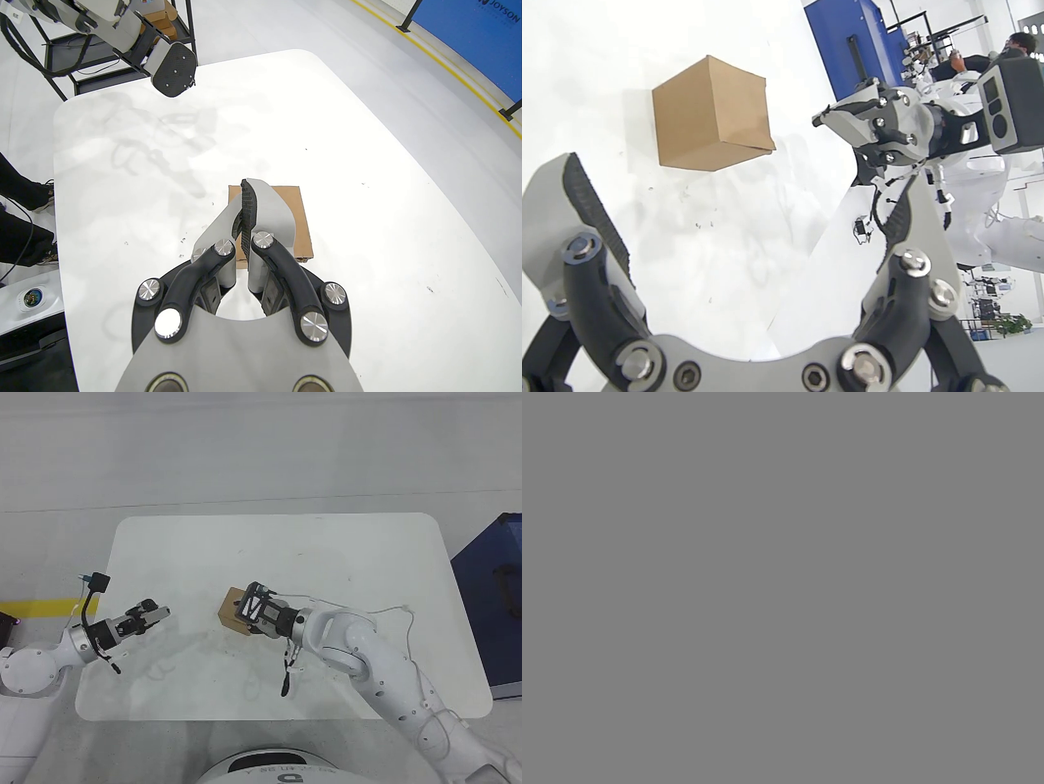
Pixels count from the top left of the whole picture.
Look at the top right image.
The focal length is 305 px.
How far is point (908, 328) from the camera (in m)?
0.063
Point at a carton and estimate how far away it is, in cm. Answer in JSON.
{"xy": [711, 114], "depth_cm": 25.5}
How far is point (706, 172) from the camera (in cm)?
34.3
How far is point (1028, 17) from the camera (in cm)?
540.9
